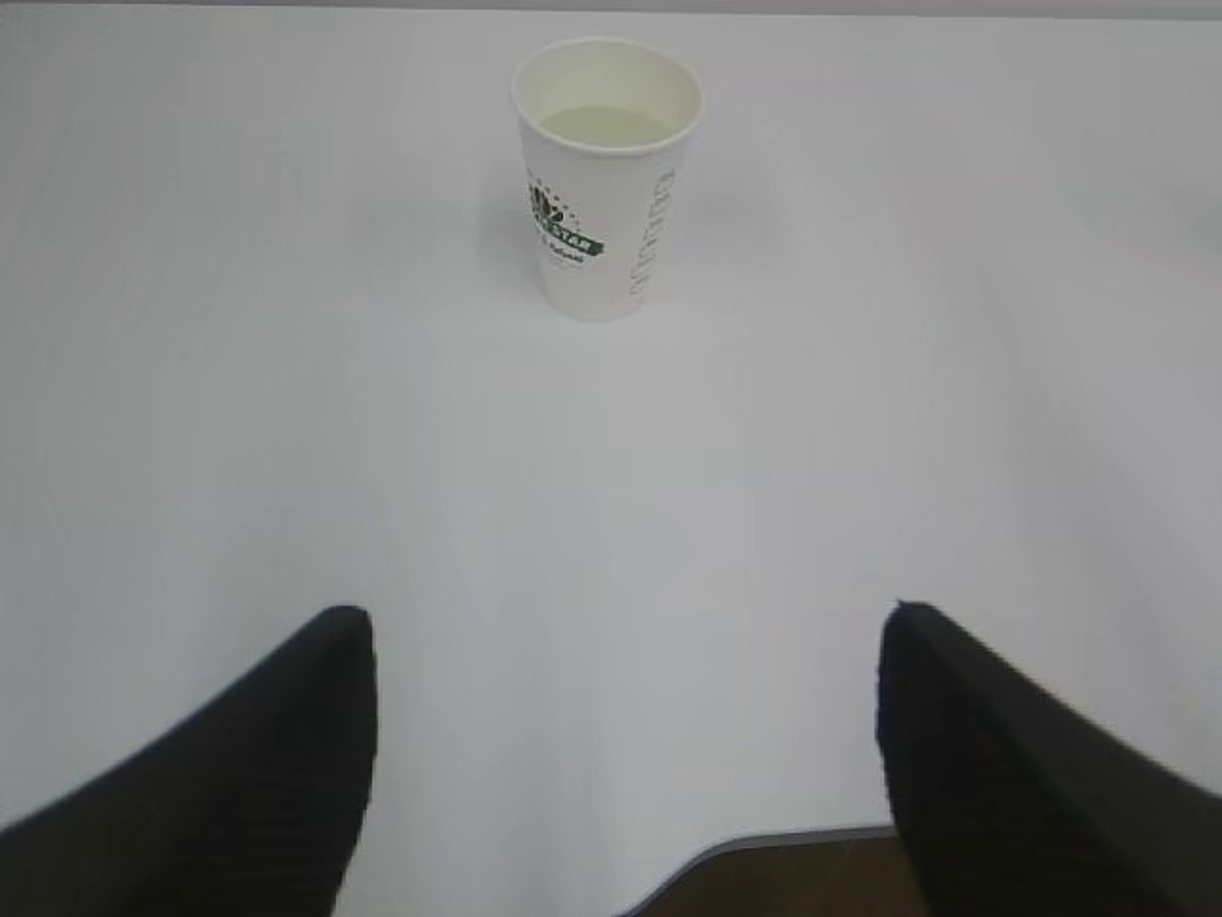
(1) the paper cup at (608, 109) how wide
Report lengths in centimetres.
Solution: about 7.0 centimetres
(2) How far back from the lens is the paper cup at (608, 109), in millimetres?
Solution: about 464 millimetres
